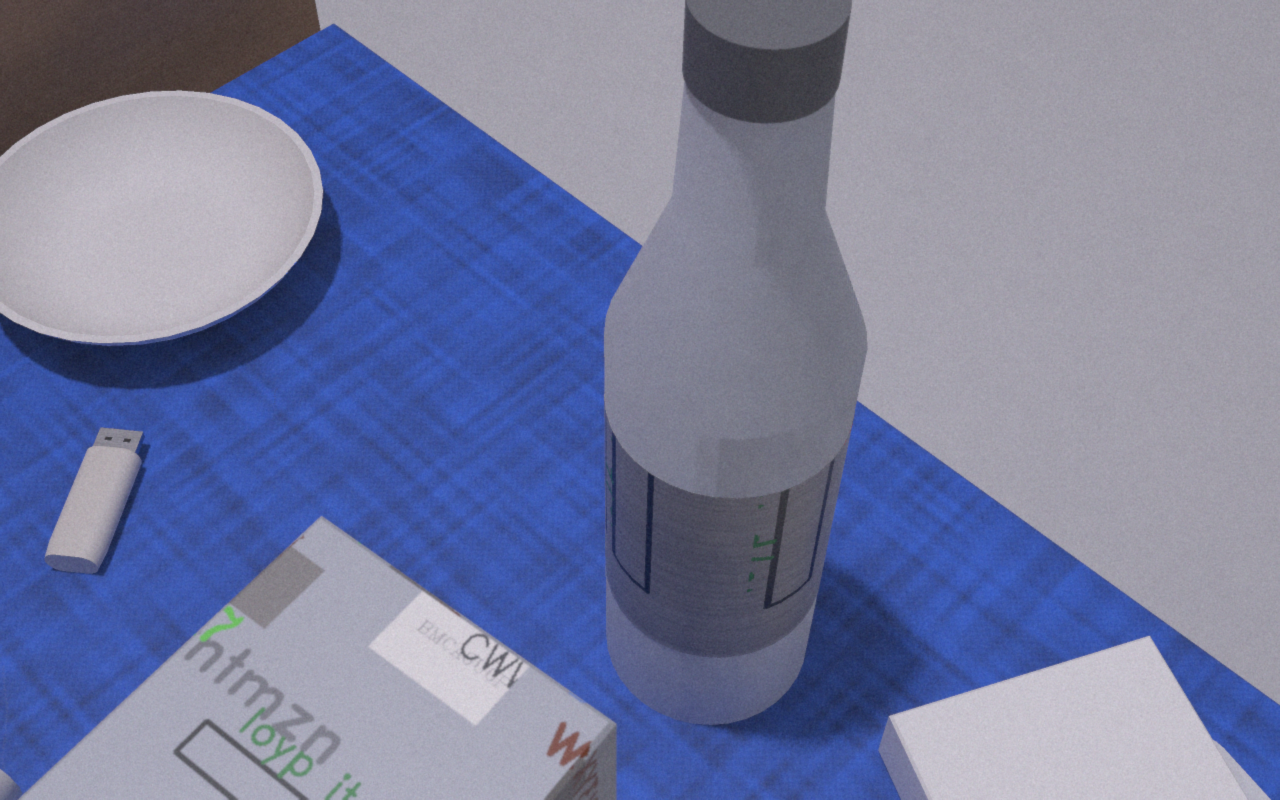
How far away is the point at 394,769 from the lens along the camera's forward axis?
0.202 m

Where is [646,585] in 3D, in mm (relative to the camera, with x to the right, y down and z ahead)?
(2, 47, 390)

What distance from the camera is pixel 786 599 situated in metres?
0.393

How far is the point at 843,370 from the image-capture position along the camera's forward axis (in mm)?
333

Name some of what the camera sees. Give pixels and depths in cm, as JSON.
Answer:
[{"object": "bottle", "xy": [732, 374], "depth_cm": 32.1}, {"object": "plug", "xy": [95, 502], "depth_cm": 47.0}]

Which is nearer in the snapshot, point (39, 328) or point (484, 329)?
point (39, 328)

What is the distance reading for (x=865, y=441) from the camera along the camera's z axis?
50.1 cm

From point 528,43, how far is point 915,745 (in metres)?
1.655

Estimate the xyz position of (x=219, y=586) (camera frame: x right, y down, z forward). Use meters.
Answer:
(-0.128, 0.057, 0.464)

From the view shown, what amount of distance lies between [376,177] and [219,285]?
7.6 cm

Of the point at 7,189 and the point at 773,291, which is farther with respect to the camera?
the point at 7,189

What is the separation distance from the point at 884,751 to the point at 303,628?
0.823 ft

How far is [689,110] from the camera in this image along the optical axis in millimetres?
288

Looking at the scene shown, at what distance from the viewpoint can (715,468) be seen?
339 millimetres

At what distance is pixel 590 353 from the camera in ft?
1.714

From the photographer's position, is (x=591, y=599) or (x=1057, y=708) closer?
(x=1057, y=708)

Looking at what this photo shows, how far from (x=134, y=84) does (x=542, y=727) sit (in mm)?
478

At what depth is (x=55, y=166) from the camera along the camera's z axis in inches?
21.83
